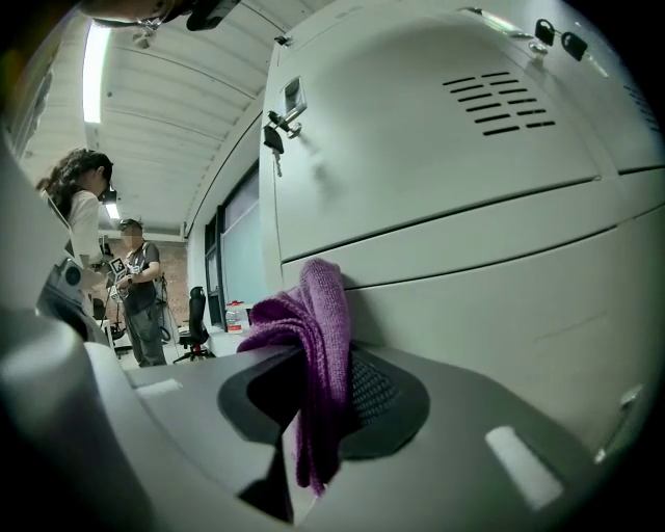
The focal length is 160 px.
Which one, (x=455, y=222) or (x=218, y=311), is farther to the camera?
(x=218, y=311)

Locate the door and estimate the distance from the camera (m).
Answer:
(446, 157), 0.071 m

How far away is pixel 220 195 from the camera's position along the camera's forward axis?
2.21 m

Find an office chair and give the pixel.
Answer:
[196, 317]

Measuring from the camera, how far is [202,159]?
164.1cm

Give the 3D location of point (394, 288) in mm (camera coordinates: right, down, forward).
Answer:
(38, 15, 91)

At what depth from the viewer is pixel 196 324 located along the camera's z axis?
1771 millimetres

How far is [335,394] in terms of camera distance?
78 millimetres

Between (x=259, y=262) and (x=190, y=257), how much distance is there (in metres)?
2.52

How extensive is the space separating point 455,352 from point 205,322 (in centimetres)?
380.9

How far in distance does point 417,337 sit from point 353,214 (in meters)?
0.09

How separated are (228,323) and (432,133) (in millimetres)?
2132

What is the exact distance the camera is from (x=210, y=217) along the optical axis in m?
2.73

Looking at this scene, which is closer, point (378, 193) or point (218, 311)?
point (378, 193)

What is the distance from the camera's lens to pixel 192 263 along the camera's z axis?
262.6cm

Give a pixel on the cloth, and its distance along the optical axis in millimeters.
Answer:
(317,344), 85 millimeters

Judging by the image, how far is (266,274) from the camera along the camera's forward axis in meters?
0.16

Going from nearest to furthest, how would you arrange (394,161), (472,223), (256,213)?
(472,223)
(394,161)
(256,213)

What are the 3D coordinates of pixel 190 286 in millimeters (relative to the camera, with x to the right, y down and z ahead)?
(-3096, 493, 2747)

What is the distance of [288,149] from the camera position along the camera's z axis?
147 millimetres
